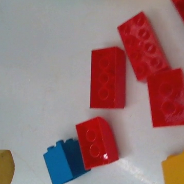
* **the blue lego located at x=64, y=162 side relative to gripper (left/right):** Left.
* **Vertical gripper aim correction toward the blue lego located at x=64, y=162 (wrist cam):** Down.
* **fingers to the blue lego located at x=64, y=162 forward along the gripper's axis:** 86 mm.
